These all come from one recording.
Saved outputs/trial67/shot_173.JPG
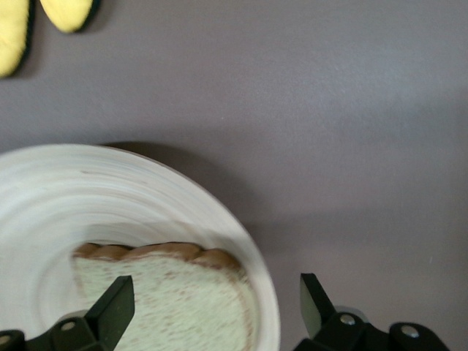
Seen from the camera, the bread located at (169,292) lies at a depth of 21.4 cm.
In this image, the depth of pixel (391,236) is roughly 24.4 cm.
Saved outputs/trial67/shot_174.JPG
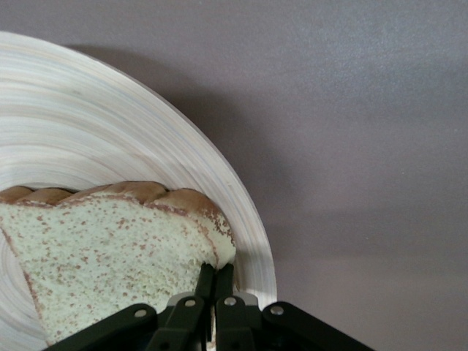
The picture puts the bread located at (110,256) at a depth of 15.4 cm.
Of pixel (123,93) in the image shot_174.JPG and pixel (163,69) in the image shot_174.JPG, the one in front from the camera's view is pixel (123,93) in the image shot_174.JPG.
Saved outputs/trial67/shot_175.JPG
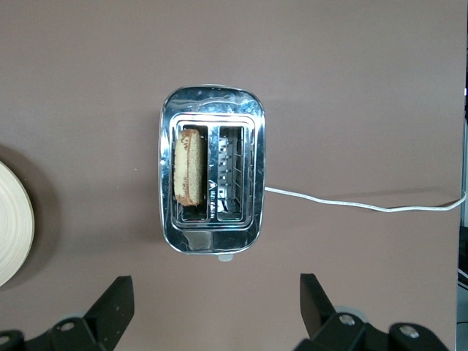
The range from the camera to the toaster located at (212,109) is 39.9 cm.
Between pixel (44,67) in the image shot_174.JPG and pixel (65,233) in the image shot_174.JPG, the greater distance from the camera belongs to pixel (65,233) in the image shot_174.JPG.
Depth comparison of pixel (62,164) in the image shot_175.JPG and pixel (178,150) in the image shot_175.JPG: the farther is pixel (62,164) in the image shot_175.JPG.
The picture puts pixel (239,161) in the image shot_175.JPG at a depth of 43.4 cm.
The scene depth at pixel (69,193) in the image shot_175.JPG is 55.9 cm.
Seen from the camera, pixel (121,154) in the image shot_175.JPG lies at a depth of 56.2 cm.
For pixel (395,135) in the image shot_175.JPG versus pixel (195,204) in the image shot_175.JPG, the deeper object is pixel (395,135) in the image shot_175.JPG.
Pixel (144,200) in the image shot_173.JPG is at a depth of 21.4 cm.
